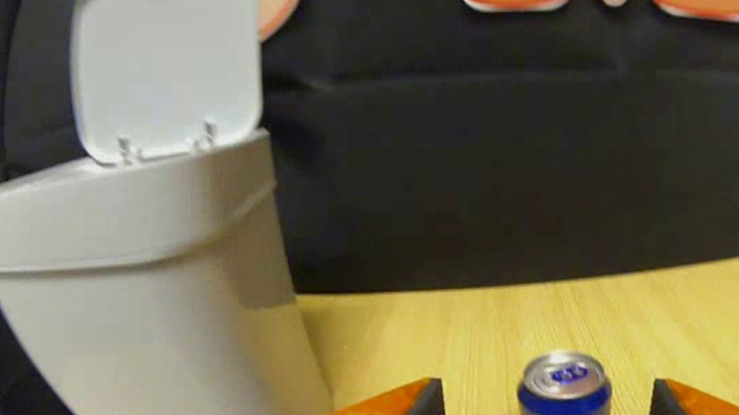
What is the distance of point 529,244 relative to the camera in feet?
1.77

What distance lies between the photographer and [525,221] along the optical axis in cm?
52.5

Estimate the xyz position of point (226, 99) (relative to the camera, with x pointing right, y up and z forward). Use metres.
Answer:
(-0.142, 0.108, 0.391)

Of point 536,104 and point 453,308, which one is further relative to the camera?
point 453,308

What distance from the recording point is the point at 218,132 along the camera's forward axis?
403 mm

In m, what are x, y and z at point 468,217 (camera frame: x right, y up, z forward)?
(0.123, -0.014, 0.541)

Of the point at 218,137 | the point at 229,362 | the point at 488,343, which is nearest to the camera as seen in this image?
the point at 229,362

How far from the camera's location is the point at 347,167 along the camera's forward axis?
1.795ft

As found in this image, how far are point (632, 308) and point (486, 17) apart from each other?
0.44 m

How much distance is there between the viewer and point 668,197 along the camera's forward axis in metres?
0.46

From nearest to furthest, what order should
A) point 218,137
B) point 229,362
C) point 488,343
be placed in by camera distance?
point 229,362 < point 218,137 < point 488,343

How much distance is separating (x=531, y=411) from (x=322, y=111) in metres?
0.42

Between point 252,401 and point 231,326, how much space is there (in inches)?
2.39

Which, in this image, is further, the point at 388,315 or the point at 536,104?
the point at 388,315

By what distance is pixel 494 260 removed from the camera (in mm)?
561

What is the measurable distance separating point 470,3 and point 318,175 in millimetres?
297

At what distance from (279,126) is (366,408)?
47.0 cm

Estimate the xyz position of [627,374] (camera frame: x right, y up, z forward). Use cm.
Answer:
(24.8, -20.6, 36.6)

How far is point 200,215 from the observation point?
0.730ft

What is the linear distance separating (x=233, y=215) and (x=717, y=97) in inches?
20.68

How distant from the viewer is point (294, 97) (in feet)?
1.72

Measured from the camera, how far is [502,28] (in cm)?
42.4

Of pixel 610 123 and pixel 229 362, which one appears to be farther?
pixel 610 123
